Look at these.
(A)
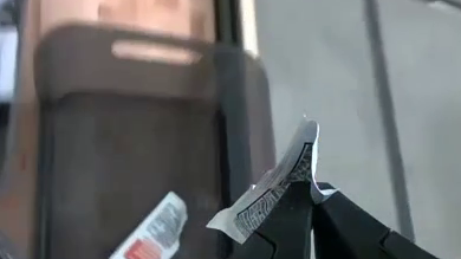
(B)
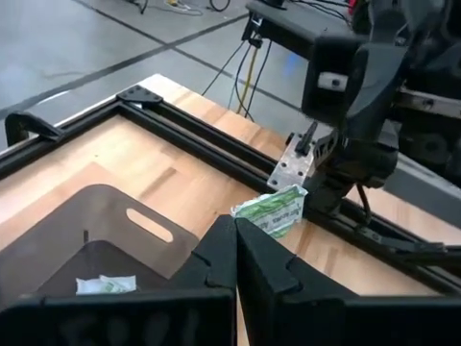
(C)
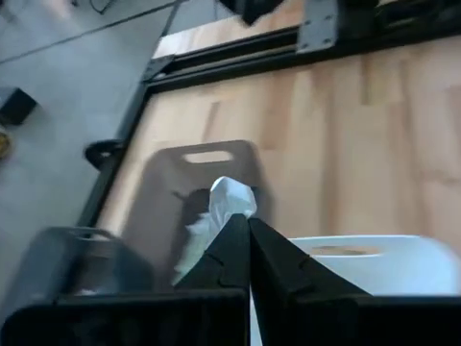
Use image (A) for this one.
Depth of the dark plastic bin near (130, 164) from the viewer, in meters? 0.30m.
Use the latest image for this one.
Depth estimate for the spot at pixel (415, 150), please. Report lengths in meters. 0.33m.
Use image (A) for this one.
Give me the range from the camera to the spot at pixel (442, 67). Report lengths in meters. 1.94m.
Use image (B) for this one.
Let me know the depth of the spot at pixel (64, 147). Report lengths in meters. 0.43m.
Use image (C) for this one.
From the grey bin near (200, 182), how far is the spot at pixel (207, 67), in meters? 0.24m.
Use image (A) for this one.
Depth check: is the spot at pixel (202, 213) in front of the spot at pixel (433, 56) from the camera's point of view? Yes.
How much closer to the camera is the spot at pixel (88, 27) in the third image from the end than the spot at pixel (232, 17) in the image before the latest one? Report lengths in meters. 3.76m.
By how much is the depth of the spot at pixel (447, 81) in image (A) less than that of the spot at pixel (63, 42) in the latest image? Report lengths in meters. 1.68m.
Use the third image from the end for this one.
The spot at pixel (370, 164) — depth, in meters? 1.57m.
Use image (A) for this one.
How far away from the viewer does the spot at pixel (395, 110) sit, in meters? 1.71m.
